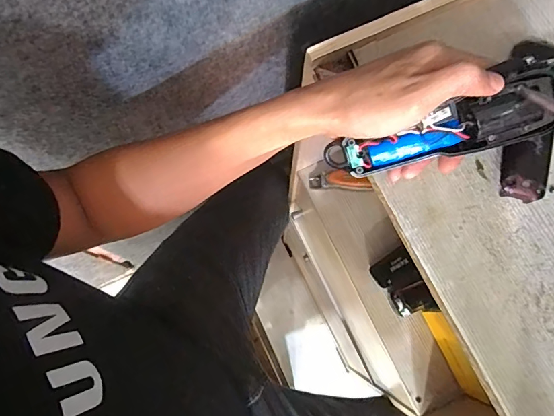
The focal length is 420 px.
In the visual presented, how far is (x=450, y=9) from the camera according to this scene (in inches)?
14.94

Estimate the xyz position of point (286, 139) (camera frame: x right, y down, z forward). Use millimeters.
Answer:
(7, -54, 333)

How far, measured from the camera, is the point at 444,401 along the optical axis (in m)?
0.55

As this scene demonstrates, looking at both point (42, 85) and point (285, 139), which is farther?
point (42, 85)

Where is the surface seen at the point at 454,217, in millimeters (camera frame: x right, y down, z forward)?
(142, 8, 341)

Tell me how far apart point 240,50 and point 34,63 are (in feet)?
0.73

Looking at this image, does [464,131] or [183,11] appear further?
[183,11]

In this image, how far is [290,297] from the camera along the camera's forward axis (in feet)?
4.01

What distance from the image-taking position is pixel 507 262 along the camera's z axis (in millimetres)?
331

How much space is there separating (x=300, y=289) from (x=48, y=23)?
3.299 feet

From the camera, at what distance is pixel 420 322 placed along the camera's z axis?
23.09 inches

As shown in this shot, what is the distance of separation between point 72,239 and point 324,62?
11.19 inches

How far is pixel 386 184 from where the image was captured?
347 millimetres

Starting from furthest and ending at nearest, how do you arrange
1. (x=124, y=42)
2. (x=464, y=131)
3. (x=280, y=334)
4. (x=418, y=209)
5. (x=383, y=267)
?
(x=280, y=334) > (x=383, y=267) > (x=124, y=42) > (x=418, y=209) > (x=464, y=131)

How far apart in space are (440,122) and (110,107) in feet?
1.15

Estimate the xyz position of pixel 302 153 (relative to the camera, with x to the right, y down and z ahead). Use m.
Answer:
(0.037, -0.080, 0.613)

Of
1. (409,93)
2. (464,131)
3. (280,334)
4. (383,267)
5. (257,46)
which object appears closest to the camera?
(409,93)

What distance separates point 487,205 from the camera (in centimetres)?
34.2

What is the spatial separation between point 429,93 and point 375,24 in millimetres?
126

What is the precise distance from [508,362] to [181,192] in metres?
0.29

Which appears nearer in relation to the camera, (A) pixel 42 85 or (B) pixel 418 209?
(B) pixel 418 209

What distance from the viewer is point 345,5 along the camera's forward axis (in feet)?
1.64

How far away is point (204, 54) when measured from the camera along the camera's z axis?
0.47 meters
